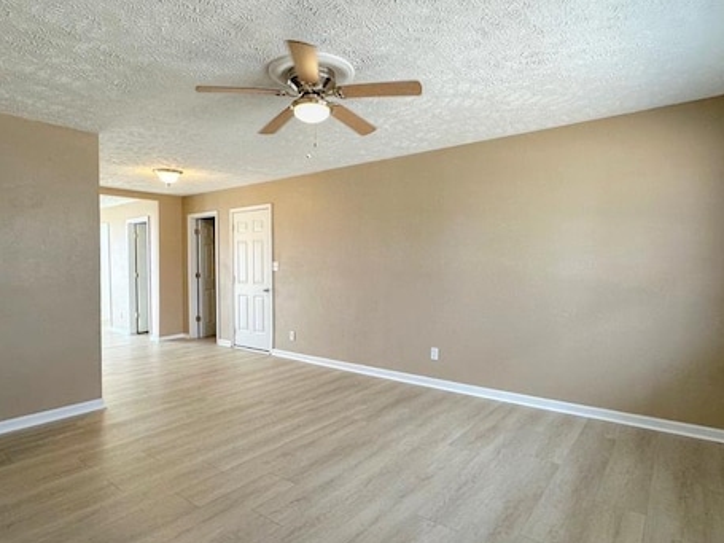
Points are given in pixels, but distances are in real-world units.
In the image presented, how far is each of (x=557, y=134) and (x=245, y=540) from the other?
3.73 meters

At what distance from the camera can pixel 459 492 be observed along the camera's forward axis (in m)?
2.48

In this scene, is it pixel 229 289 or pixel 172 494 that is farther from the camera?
pixel 229 289

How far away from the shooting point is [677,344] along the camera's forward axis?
3.22m

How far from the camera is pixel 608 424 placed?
11.3ft

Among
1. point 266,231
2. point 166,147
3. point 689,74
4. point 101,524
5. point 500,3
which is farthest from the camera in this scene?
point 266,231

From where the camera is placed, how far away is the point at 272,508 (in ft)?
7.53

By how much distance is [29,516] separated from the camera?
2.21 metres

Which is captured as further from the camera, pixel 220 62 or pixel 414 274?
pixel 414 274

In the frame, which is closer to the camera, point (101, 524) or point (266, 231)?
point (101, 524)

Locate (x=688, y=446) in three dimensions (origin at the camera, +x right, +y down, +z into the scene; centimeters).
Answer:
(230, 122, 305)

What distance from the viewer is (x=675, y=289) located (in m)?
3.20

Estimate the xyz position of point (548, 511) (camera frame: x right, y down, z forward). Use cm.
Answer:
(98, 126, 230)

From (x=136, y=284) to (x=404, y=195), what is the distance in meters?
5.65

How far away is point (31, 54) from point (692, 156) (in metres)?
4.43

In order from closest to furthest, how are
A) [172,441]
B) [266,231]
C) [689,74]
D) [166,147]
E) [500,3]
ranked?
[500,3]
[689,74]
[172,441]
[166,147]
[266,231]

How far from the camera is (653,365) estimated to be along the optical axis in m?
3.31

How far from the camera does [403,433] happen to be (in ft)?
10.7

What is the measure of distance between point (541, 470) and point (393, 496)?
1.00 meters

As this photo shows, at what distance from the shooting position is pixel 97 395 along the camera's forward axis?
380cm

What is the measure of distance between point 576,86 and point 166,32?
254 centimetres

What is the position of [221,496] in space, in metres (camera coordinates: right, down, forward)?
(-0.79, 1.26, 2.40)

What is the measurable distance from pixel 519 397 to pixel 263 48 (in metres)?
3.56
